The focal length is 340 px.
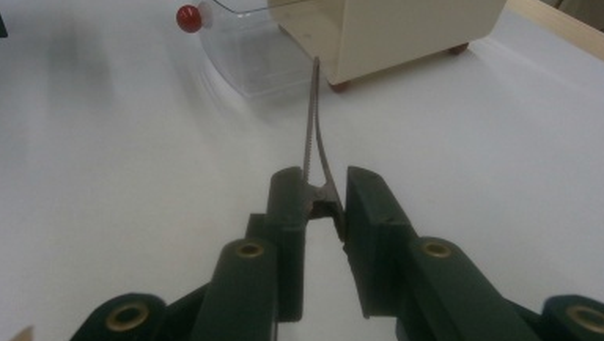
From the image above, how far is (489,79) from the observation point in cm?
28.8

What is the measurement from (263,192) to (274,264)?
14.7cm

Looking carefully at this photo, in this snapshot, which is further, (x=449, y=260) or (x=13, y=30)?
(x=13, y=30)

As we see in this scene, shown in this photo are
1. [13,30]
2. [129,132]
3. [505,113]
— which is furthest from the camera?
[13,30]

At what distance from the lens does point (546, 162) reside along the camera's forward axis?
232mm

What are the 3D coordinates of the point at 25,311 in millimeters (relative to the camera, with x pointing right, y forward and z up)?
(-135, 161, -69)

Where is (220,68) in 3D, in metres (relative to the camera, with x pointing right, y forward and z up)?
(-0.063, 0.265, 0.080)

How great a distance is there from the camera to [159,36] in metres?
0.318

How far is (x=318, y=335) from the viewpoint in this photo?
0.160 m

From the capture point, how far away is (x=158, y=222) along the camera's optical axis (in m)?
0.195

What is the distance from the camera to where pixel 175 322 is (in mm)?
61

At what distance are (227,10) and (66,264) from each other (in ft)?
0.530

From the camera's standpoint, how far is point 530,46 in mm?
322

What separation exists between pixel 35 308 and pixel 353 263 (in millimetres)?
168

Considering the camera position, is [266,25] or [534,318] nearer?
[534,318]

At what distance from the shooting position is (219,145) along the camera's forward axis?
0.766ft

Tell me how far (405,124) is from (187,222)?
0.537 feet

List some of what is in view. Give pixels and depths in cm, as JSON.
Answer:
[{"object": "knob", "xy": [189, 18], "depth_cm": 22.6}]
